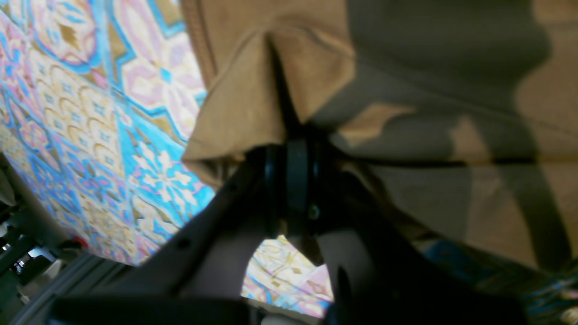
(1) Tell me how far into the scene pixel <139, 137> sits, measured from the camera. No need to be exact. Reply in plain English.
Solution: The distance from the camera to pixel <139, 137> comes out to 0.17 m.
(2) Camera distance of pixel <139, 256>? No need to be exact. Reply in plain English.
Solution: From where the picture was taken, pixel <139, 256> is about 0.33 m away.
(3) Looking at this photo, is pixel <119, 143> or pixel <182, 130> farther from where the picture was taken? Reply in plain English.
Solution: Ranking pixel <119, 143> and pixel <182, 130> by depth, the farther comes out as pixel <119, 143>.
(4) Which is the far one, pixel <340, 63> or pixel <129, 106>? Reply in plain English.
Solution: From the camera's viewpoint, the farther of pixel <340, 63> and pixel <129, 106> is pixel <129, 106>.
(5) what is distance of pixel <78, 30> to the camera
No need to be exact. Reply in plain English.
Solution: Relative to the camera, pixel <78, 30> sits at a depth of 0.14 m.
(6) Length of the straight line joining pixel <119, 143> and pixel <129, 106>? No need to be exact. Reply in plain English.
Solution: distance from pixel <119, 143> to pixel <129, 106> is roughly 0.05 m
(7) Pixel <182, 130> to pixel <139, 137>, how far? No need to be exact. Reply in plain English.
Solution: Measured in 3D, the distance from pixel <182, 130> to pixel <139, 137> is 0.05 m.
(8) how far between pixel <139, 256> and pixel <340, 63>
No need to be exact. Reply in plain English.
Solution: Measured in 3D, the distance from pixel <139, 256> to pixel <340, 63> is 0.37 m.
